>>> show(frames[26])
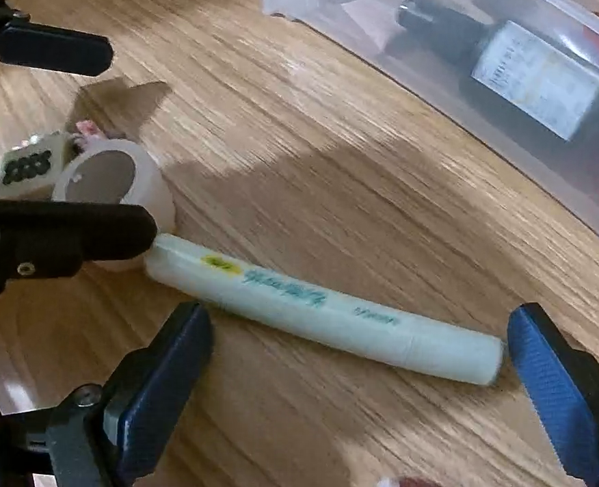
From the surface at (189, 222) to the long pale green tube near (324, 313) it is 6 cm.
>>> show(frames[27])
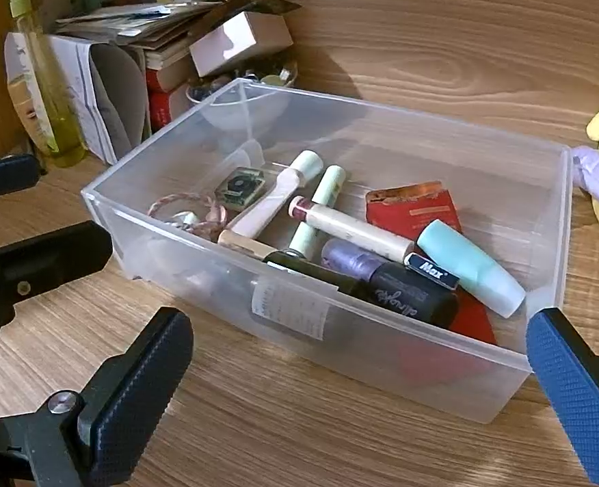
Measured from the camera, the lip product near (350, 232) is 25 cm away.
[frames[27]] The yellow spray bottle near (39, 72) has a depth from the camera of 34 cm.
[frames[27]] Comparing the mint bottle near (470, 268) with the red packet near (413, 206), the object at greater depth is the red packet.
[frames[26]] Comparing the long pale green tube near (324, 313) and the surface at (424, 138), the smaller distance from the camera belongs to the long pale green tube near (324, 313).
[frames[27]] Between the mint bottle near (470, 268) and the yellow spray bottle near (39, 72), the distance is 42 cm.
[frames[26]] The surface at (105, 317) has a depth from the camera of 13 cm.
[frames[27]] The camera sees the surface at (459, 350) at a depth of 14 cm.
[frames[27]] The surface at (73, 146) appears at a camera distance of 42 cm.
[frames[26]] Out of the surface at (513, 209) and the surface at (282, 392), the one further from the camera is the surface at (513, 209).
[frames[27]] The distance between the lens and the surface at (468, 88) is 34 cm.
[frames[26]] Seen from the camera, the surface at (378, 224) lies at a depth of 14 cm.
